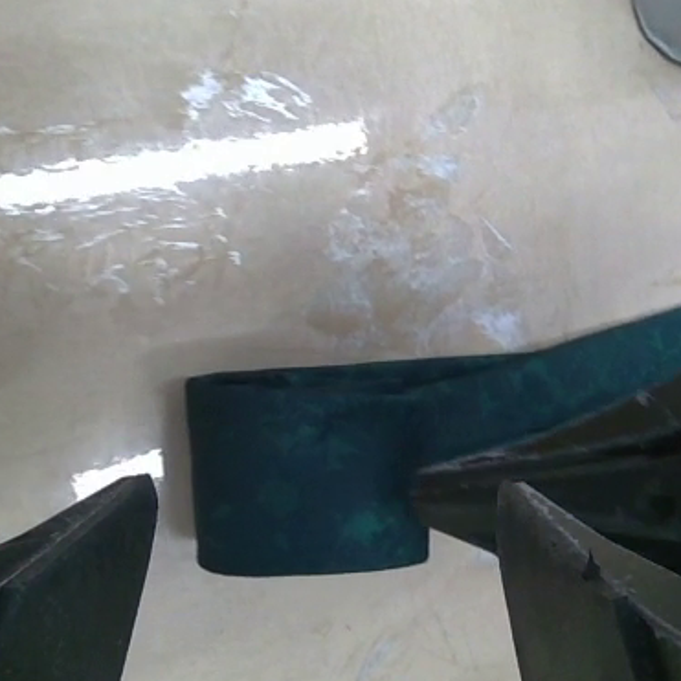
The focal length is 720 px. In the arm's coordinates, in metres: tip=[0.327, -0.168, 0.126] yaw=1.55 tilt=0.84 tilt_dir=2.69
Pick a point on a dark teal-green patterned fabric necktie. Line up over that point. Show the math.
Dark teal-green patterned fabric necktie: pixel (307, 454)
Spot straight below the gripper: (215, 424)
Error right in the image ≈ 0.025 m
Error up in the image ≈ -0.009 m
Image right, in the arm's axes = (cos(yaw), sin(yaw)) = (cos(1.55), sin(1.55)) = (0.021, 1.000)
Image up, in the arm's axes = (-sin(yaw), cos(yaw)) = (-1.000, 0.021)
Move = error right × image right + error up × image up = 0.025 × (0.021, 1.000) + (-0.009) × (-1.000, 0.021) = (0.010, 0.025) m
Goal = tip + move = (0.327, -0.168) + (0.010, 0.025) = (0.337, -0.143) m
Distance to move = √(0.010² + 0.025²) = 0.027 m
Lined up already (within 0.02 m)? 0.027 ≥ 0.02, so no
